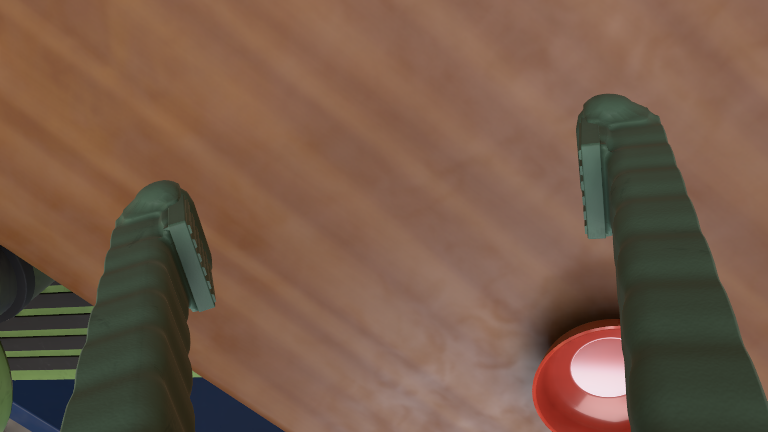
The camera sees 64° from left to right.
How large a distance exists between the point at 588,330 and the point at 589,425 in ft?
0.347

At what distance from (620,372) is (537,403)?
7.1 centimetres

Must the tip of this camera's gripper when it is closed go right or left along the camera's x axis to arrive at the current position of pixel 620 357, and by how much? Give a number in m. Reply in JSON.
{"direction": "right", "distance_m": 0.180}

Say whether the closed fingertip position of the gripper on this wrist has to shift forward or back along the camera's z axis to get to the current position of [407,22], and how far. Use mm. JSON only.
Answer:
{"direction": "forward", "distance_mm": 162}

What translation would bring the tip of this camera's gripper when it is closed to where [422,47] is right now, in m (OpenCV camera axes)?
(0.024, -0.099, 0.168)

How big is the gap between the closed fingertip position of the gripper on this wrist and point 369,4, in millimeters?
204

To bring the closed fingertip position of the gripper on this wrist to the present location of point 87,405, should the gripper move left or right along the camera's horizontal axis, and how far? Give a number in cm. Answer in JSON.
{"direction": "left", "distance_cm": 5.6}

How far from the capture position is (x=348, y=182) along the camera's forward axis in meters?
0.451

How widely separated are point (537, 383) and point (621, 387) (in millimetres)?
75

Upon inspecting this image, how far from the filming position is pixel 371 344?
20.16 inches

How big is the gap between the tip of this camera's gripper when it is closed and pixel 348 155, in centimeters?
21.3

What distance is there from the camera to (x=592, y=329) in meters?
0.432

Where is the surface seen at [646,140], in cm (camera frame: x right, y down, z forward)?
(8.0, -2.3, 18.7)

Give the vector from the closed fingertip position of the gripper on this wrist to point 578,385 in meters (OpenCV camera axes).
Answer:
(0.154, 0.145, 0.256)

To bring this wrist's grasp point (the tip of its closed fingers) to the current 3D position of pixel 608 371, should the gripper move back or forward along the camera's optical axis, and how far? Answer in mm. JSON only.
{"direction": "forward", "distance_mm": 246}

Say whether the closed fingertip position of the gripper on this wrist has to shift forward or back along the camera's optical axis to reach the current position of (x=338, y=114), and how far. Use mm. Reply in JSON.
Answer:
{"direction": "forward", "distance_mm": 196}

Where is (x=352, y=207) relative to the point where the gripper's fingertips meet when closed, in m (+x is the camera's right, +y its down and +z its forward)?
(-0.025, 0.004, 0.226)

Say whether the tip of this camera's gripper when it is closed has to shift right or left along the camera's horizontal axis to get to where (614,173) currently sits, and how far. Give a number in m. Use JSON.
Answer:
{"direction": "right", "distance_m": 0.064}

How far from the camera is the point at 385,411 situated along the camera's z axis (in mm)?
542

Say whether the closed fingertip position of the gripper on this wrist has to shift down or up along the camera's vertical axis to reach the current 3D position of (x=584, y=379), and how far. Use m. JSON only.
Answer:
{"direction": "down", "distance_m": 0.140}
